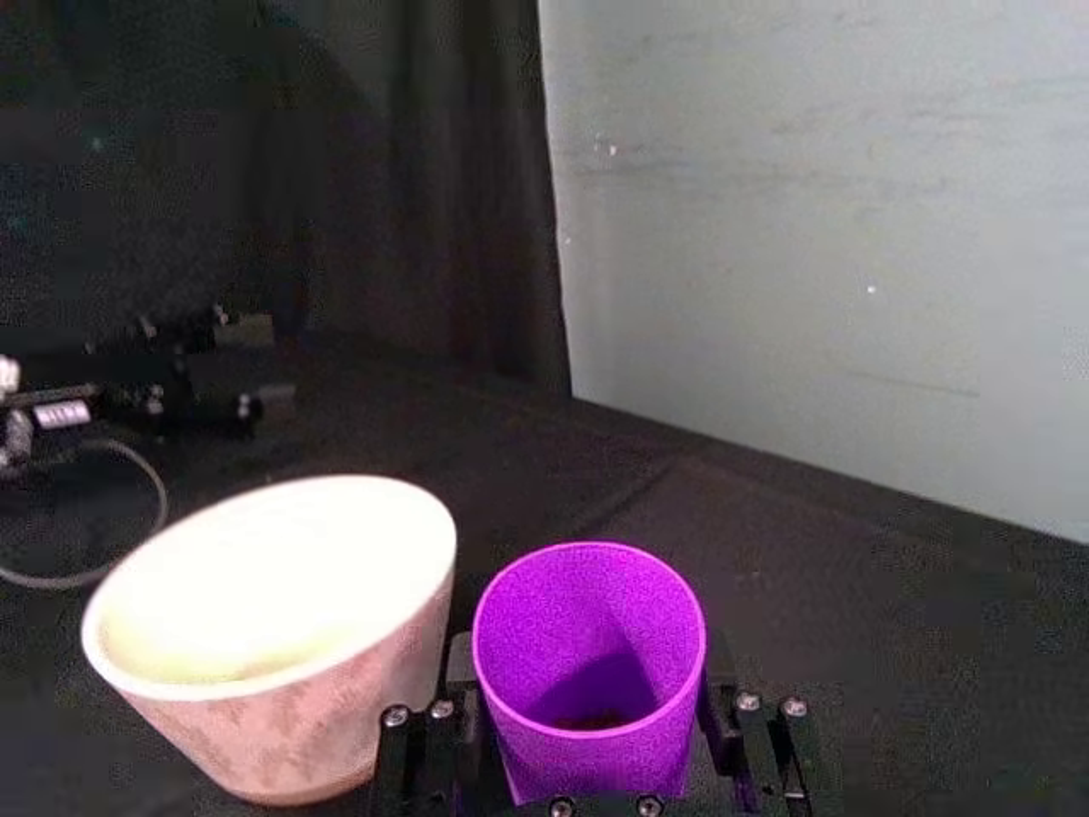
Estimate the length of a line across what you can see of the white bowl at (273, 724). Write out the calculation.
Actual span ≈ 12.9 cm
Edge pixels: (177, 746), (409, 484)
Span in the image = √((409 − 177)² + (746 − 484)²) = 350 px
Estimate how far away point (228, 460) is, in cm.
52.6
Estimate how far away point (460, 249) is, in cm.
89.2
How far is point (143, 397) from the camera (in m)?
0.343
